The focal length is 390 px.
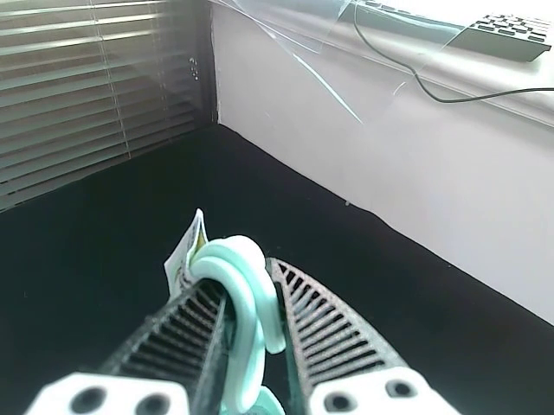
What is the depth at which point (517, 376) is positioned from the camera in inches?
17.25

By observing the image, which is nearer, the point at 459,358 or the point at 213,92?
the point at 459,358

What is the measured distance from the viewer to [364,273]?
0.55m

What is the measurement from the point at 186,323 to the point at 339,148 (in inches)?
19.81

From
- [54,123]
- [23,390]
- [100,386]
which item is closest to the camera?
[100,386]

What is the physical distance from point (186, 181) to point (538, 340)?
0.56 metres

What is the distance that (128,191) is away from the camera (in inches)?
26.07

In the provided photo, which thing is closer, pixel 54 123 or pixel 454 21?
pixel 454 21

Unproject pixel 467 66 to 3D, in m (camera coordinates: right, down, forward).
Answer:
(0.194, -0.136, 0.396)

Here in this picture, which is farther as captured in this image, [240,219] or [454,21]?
[240,219]

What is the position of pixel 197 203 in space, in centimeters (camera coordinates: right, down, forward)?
(-12.7, 0.3, 64.5)

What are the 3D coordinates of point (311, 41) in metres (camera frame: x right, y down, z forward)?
(0.047, -0.204, 0.503)

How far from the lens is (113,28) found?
0.57 meters

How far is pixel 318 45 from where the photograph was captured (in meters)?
0.50

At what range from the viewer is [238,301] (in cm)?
11.2

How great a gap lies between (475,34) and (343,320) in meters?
0.41

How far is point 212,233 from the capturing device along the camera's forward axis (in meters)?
0.59

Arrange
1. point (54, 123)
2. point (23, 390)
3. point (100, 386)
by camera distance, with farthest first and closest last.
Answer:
point (54, 123) > point (23, 390) > point (100, 386)

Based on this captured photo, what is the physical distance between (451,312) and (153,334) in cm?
49.2

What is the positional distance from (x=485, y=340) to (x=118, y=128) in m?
0.62

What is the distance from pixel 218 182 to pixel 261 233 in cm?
14.6

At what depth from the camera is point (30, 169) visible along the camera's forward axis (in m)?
0.60

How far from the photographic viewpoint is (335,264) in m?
0.56
